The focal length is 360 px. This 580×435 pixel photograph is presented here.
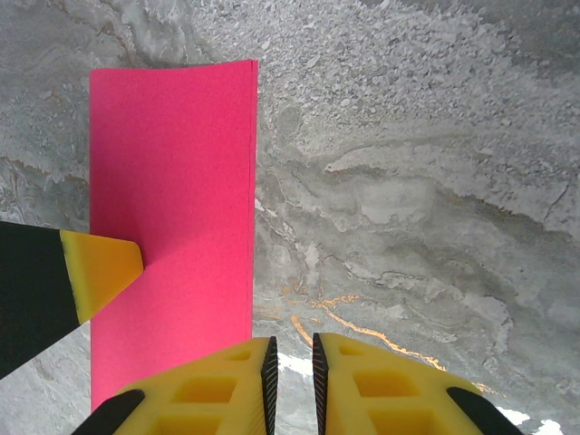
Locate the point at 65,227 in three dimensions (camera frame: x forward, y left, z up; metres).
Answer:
(0.223, 0.143, -0.006)

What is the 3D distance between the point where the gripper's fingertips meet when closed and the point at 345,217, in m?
0.05

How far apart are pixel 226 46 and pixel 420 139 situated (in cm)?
9.1

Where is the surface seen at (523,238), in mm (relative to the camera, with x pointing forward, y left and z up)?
(101, -67, -6)

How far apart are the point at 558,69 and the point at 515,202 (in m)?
0.04

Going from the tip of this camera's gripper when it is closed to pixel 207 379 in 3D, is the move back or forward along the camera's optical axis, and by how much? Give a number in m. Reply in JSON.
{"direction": "back", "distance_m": 0.023}

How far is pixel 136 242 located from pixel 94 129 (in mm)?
66

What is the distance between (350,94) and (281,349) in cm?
10.3

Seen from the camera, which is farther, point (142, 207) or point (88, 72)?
point (88, 72)

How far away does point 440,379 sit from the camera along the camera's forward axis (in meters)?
0.07

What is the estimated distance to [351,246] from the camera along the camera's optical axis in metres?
0.13

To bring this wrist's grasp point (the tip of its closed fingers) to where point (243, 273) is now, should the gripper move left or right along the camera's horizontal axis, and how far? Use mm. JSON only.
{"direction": "left", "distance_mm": 22}

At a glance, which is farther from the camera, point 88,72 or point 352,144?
point 88,72

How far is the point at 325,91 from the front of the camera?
0.13m

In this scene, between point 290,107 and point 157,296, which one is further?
point 157,296

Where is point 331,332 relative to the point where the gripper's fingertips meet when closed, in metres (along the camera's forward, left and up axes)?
(0.041, -0.014, -0.008)

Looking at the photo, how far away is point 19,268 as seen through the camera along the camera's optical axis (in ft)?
0.40

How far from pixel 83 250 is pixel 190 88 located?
0.08 metres

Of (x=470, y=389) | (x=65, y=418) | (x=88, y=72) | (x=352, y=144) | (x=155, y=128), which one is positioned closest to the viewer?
(x=470, y=389)

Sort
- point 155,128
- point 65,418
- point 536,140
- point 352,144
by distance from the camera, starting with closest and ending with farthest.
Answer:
point 536,140, point 352,144, point 155,128, point 65,418

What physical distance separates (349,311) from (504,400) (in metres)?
0.05

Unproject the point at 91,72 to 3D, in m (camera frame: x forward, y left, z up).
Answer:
(0.186, 0.106, 0.077)

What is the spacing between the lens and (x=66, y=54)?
0.680ft

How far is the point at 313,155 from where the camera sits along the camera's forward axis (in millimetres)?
132

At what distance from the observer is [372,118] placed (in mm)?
120

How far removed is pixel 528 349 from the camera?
0.336 ft

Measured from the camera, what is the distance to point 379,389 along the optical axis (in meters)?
0.07
